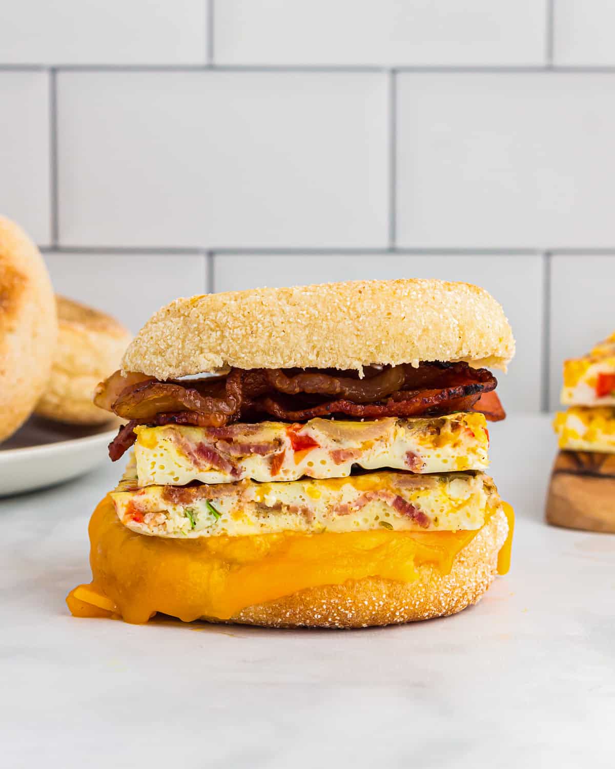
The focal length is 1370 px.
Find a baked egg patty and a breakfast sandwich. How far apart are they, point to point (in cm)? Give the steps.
Baked egg patty: at (307, 506), depth ≈ 32.2 cm
Breakfast sandwich: at (304, 458), depth ≈ 31.9 cm
Difference in the image plane ≈ 1.1 cm
Depth difference = 32.2 − 31.9 = 0.3 cm
Distance = √(difference in the image plane² + depth difference²) = √(1.1² + 0.3²) = 1.1 cm
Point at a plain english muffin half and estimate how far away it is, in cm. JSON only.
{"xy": [325, 328], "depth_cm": 30.9}
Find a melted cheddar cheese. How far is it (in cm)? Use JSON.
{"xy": [241, 567], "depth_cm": 31.9}
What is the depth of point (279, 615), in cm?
31.9
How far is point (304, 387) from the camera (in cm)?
31.7
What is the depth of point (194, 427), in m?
0.321
